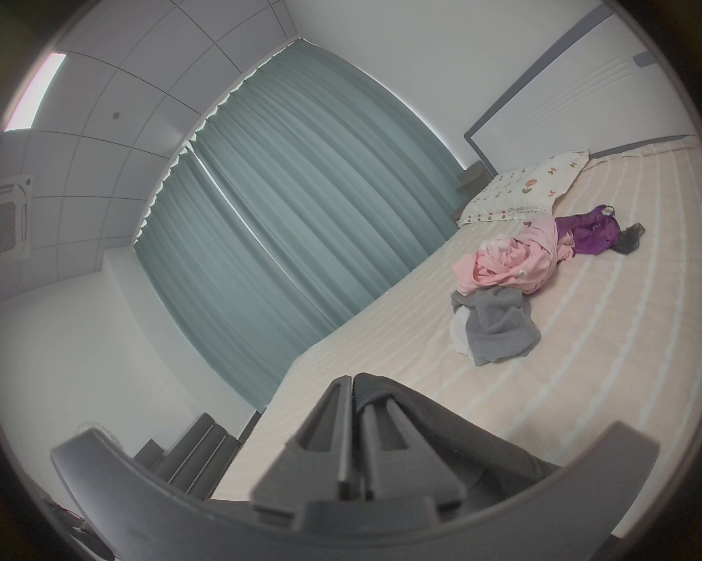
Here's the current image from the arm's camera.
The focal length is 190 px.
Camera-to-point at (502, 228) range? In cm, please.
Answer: around 65 cm
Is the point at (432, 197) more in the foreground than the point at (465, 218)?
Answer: no
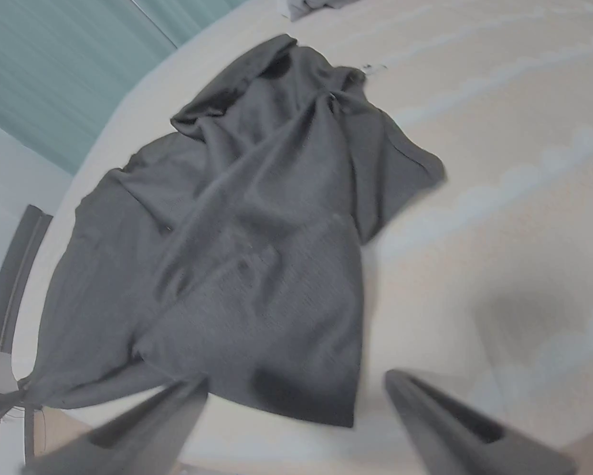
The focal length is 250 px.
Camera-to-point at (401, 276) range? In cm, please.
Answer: around 11 cm
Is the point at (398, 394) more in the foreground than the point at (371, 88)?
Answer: yes
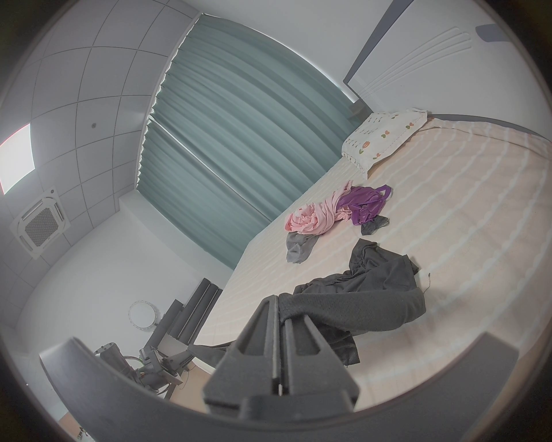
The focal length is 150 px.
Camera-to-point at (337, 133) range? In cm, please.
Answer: around 135 cm
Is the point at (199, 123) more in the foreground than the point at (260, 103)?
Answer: no
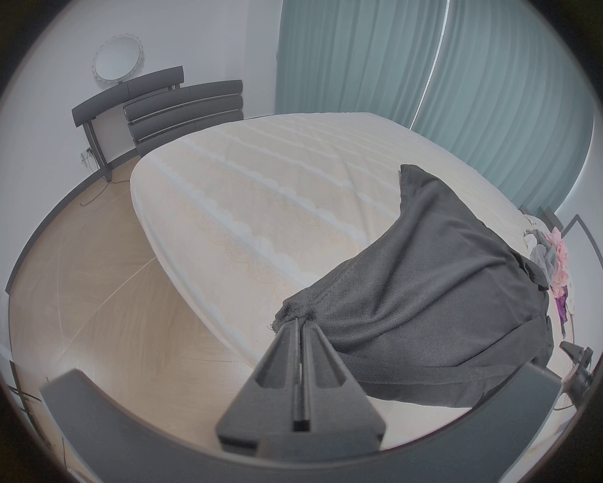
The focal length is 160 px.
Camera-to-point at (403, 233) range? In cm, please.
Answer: around 15 cm
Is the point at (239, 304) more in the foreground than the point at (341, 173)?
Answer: yes
